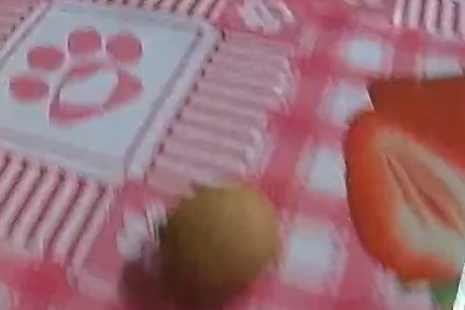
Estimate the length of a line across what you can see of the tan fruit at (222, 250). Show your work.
Physical size ≈ 2.3 cm
Opposite edges: (183, 200), (248, 283)
Apparent size = √((248 − 183)² + (283 − 200)²) = 105 px
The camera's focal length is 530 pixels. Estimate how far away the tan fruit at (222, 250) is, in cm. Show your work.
Depth = focal length × physical size / apparent size = 530 × 2.3 / 105 = 11.6 cm
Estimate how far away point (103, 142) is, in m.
0.148
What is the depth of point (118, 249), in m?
0.130
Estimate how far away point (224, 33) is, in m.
0.174
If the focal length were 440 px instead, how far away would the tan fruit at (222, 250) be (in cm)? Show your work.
Depth = focal length × physical size / apparent size = 440 × 2.3 / 105 = 9.6 cm
